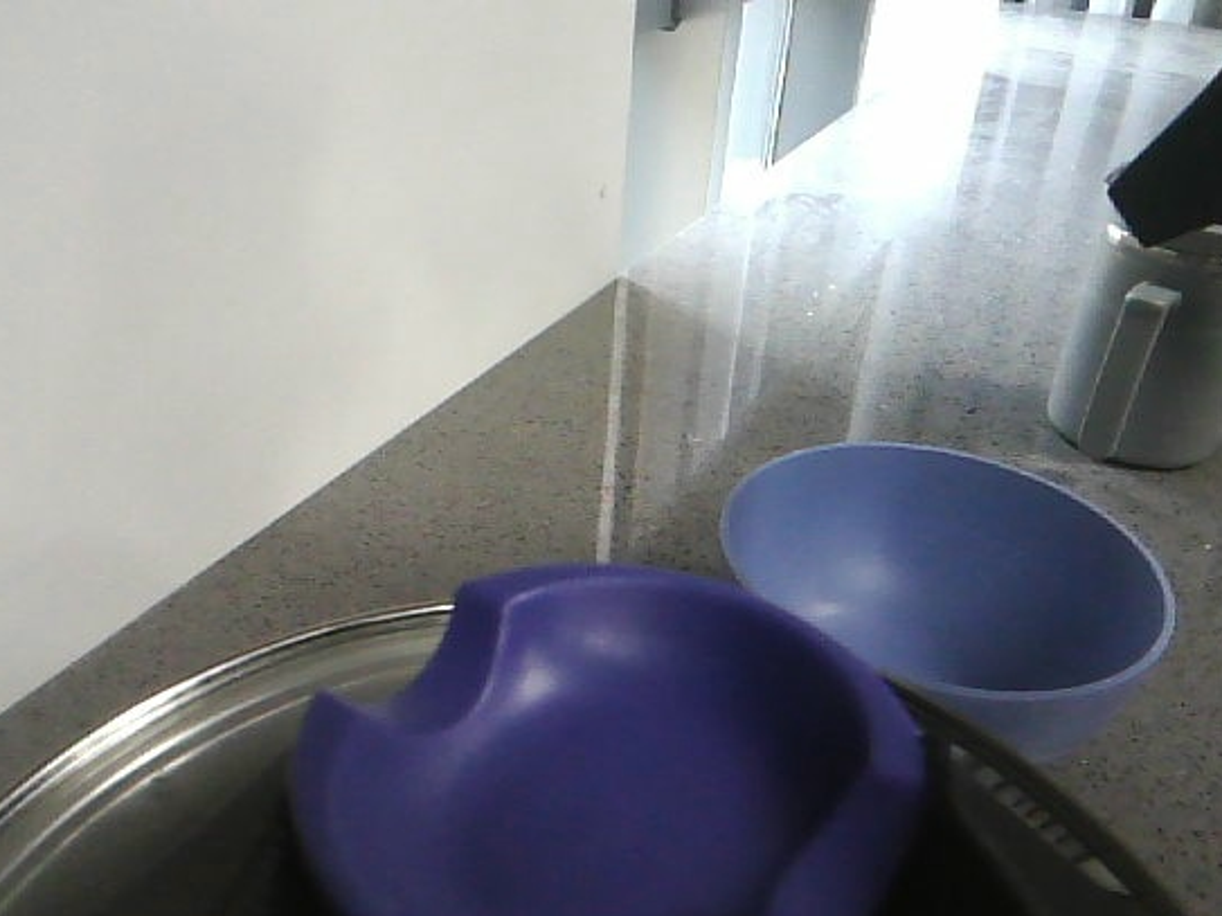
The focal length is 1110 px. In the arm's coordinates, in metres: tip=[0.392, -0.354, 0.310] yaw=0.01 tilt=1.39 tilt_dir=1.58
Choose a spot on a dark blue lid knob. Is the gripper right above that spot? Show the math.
Dark blue lid knob: pixel (611, 788)
Going straight down, the gripper lands at: (618, 810)
Gap right in the image ~ -0.001 m
Gap up in the image ~ -0.006 m
Image right, in the arm's axes = (cos(yaw), sin(yaw)) = (cos(0.01), sin(0.01)) = (1.000, 0.010)
Image up, in the arm's axes = (-sin(yaw), cos(yaw)) = (-0.010, 1.000)
Move = gap right * image right + gap up * image up = -0.001 * (1.000, 0.010) + (-0.006) * (-0.010, 1.000) = (-0.001, -0.006) m
New position = tip + move = (0.392, -0.354) + (-0.001, -0.006) = (0.391, -0.360) m
Length of the move = sqrt((-0.001)**2 + (-0.006)**2) = 0.006 m
Lined up (within 0.02 m)? 0.006 < 0.02, so yes
